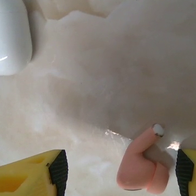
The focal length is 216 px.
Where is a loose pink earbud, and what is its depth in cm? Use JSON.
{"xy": [140, 167], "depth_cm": 9.4}
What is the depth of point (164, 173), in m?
0.095
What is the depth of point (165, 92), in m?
0.089
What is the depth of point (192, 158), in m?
0.079
